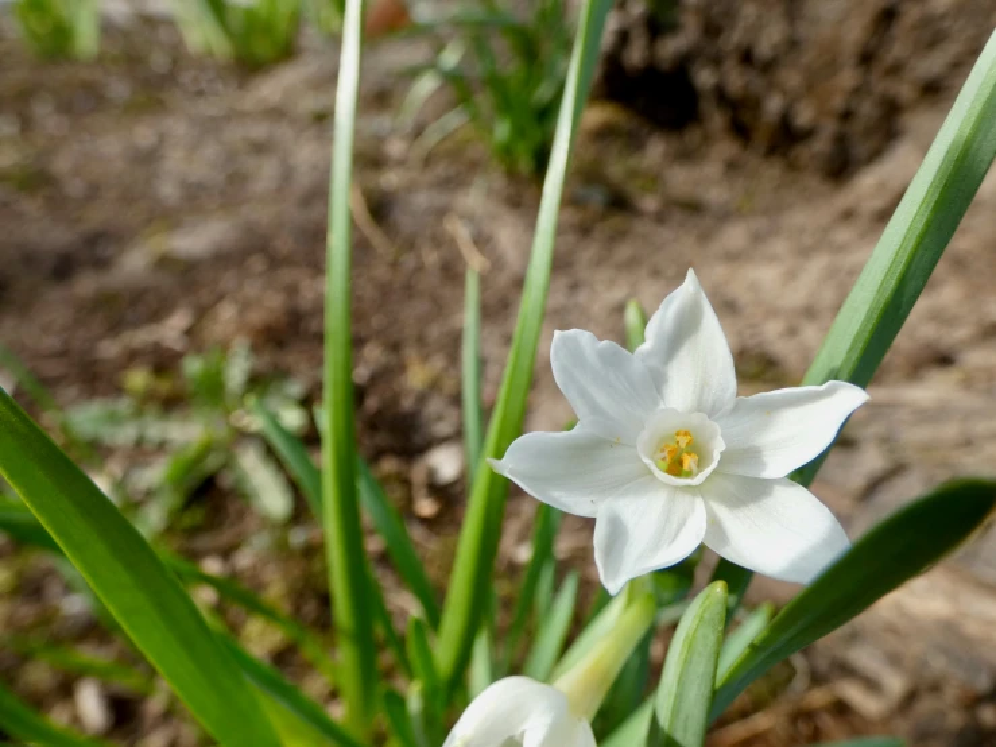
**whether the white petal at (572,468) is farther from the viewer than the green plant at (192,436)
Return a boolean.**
false

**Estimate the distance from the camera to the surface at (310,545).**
Depth: 7.2 inches.

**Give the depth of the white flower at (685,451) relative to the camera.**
Roughly 3.5 inches.

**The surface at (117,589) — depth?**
Roughly 3.2 inches.

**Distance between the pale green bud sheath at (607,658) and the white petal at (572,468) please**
0.9 inches or so.

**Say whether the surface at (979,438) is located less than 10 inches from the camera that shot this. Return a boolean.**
true

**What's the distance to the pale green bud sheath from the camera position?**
The camera is 3.4 inches from the pale green bud sheath.

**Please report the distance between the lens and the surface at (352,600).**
Roughly 5.0 inches.

